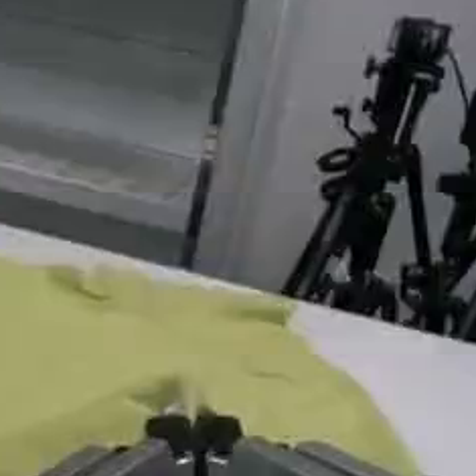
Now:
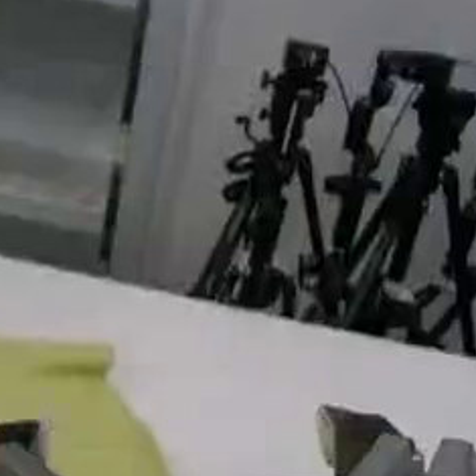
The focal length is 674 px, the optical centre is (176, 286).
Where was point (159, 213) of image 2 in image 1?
[241, 215]
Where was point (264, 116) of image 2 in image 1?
[366, 107]
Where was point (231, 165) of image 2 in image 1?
[325, 163]
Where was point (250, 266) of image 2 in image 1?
[349, 272]
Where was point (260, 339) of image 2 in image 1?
[400, 358]
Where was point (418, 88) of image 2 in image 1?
out of view
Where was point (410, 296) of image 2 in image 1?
out of view
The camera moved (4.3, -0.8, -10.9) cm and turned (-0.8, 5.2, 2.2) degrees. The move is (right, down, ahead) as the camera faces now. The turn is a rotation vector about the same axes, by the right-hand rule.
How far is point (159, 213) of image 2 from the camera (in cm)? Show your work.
In image 1: (241, 215)
Lens distortion: small
With the camera's turn undone = (241, 215) rotated by (0.8, -5.2, -2.2) degrees = (177, 205)
Disparity in x = 177 - 159 = 18 px
Pixels from centre = 177 - 176 = 1 px
Depth = (focal length * move right - pixels from centre * move ahead) / disparity = (674 * 4.3 - 1 * (-10.9)) / 18 = (2898.2 - (-10.9)) / 18 = 2909.1 / 18 = 161.6 cm
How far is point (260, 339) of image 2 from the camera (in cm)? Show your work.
In image 1: (400, 358)
Lens distortion: small
With the camera's turn undone = (400, 358) rotated by (0.8, -5.2, -2.2) degrees = (336, 340)
Disparity in x = 336 - 260 = 76 px
Pixels from centre = 336 - 176 = 160 px
Depth = (focal length * move right - pixels from centre * move ahead) / disparity = (674 * 4.3 - 160 * (-10.9)) / 76 = (2898.2 - (-1744)) / 76 = 4642.2 / 76 = 61.1 cm
